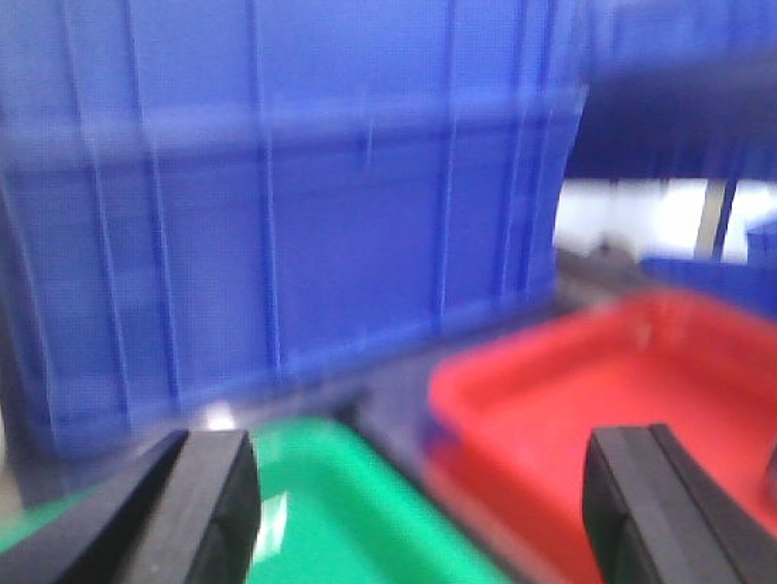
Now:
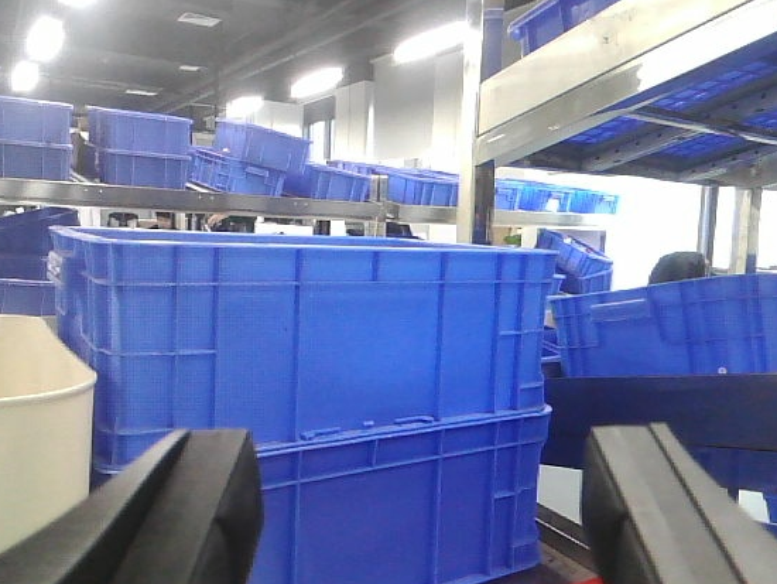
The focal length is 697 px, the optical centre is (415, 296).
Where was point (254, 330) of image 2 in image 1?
out of view
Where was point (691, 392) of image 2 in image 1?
[762, 71]
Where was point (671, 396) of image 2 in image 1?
[733, 80]
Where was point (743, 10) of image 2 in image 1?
out of view
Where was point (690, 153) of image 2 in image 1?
out of view
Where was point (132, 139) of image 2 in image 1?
out of view
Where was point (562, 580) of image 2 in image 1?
[584, 302]
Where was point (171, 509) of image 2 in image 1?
on the gripper
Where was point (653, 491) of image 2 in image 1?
on the gripper
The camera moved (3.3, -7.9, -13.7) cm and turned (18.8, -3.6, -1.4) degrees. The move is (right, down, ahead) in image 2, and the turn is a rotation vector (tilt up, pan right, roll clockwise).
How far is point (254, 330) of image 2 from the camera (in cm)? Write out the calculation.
In image 1: out of view, so can't triangulate
Depth ~ 52.7 cm
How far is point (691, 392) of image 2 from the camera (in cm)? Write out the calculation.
In image 1: (762, 71)
Lens distortion: small
Corrected for the turn = (762, 71) rotated by (-18.8, 3.6, 1.4) degrees = (803, 313)
Parallax in x = 803 - 691 = 112 px
Pixels from centre = 803 - 415 = 388 px
Depth = (focal length * move right - pixels from centre * move ahead) / parallax = (697 * 3.3 - 388 * (-13.7)) / 112 = (2300.1 - (-5315.6)) / 112 = 7615.7 / 112 = 68.0 cm
